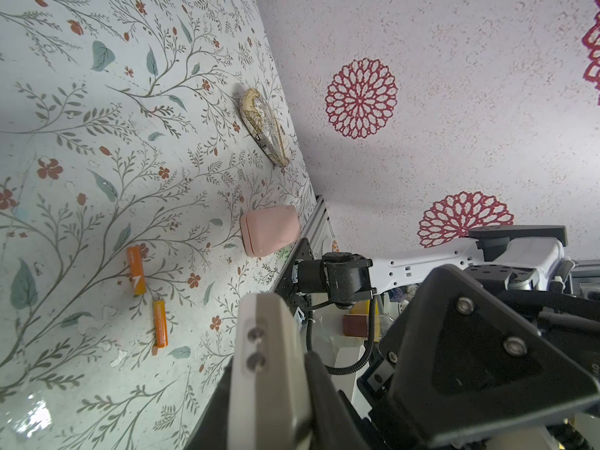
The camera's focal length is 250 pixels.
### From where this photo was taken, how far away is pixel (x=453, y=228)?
About 725 mm.

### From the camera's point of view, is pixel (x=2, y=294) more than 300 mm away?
No.

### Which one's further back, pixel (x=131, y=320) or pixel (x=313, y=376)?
Pixel (x=131, y=320).

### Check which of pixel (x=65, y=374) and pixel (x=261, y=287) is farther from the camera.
Pixel (x=261, y=287).

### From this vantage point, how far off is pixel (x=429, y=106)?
About 610 mm.

